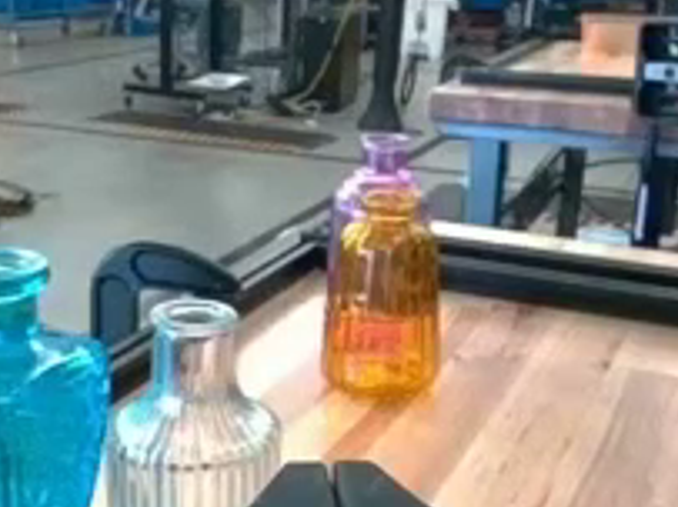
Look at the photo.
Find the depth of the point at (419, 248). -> 59.7 cm.
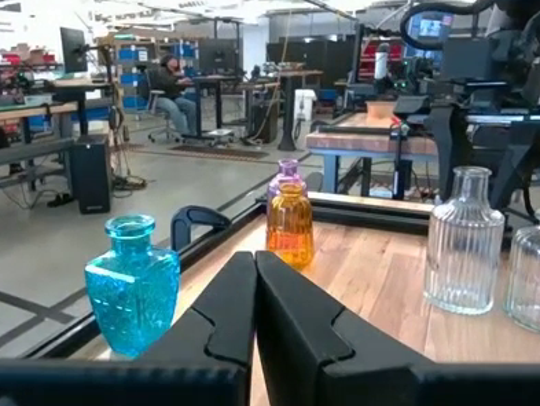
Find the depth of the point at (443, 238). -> 43.2 cm.
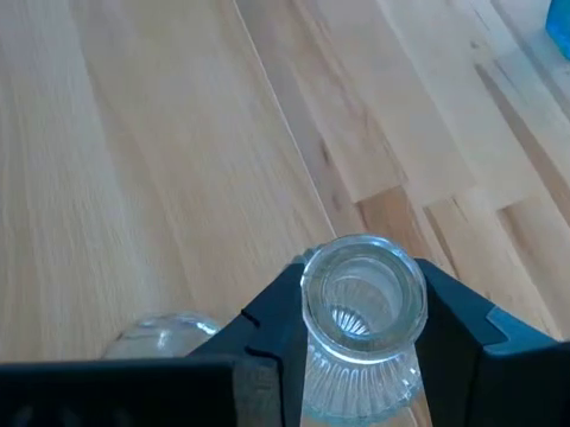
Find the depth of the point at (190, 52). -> 26.7 cm.
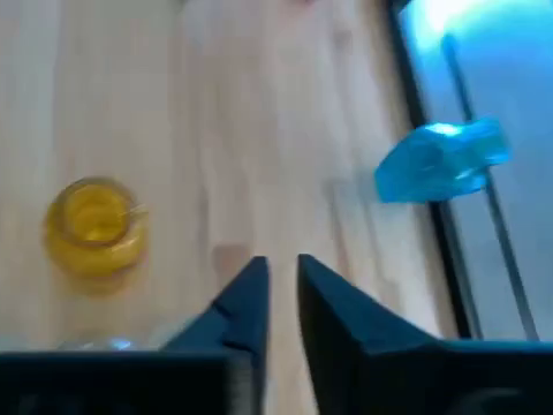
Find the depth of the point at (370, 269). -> 41.8 cm.
